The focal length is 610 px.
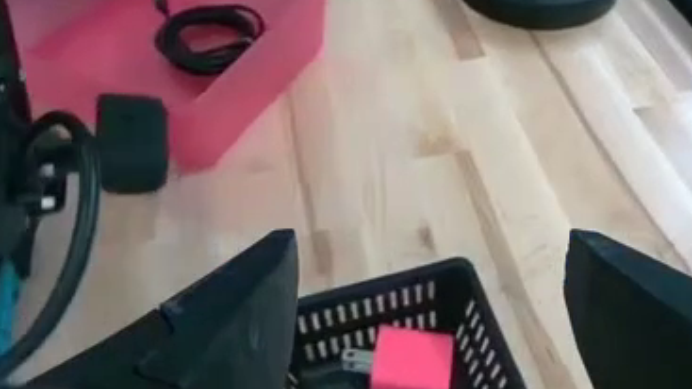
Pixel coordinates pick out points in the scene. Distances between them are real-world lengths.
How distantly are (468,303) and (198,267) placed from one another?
0.175 metres

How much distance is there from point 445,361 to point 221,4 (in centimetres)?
37.3

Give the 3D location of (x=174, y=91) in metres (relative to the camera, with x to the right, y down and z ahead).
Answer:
(-0.138, -0.084, 0.503)

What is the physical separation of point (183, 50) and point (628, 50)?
372mm

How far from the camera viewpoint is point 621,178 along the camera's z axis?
414mm

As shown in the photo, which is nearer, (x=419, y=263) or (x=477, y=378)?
(x=477, y=378)

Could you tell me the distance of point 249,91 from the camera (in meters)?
0.447

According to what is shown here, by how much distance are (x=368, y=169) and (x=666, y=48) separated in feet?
0.921

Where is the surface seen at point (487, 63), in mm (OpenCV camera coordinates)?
(118, -109, 498)

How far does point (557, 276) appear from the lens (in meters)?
0.373

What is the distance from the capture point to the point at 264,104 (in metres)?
0.475

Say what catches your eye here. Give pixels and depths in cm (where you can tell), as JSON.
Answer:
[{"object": "black cable", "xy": [210, 33]}, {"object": "pink cube", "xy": [411, 365], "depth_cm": 31.2}]

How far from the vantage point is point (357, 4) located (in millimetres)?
562

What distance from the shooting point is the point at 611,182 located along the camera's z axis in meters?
0.413

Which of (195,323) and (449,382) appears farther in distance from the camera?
(449,382)

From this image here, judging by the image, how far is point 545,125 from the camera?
0.451 meters

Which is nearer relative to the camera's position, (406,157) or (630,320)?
(630,320)

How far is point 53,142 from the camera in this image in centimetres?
32.0
